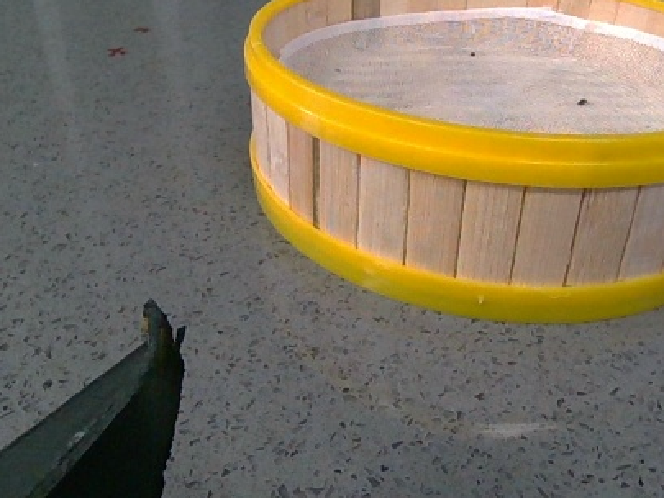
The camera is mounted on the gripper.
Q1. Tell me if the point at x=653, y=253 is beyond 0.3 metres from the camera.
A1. No.

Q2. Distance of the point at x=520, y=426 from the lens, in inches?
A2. 7.1 inches.

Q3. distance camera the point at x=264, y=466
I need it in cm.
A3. 17.3 centimetres.

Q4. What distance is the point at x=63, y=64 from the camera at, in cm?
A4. 41.4 centimetres.

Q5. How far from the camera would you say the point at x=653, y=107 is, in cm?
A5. 29.5 centimetres.

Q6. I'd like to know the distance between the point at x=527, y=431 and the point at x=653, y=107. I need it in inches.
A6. 7.5 inches.

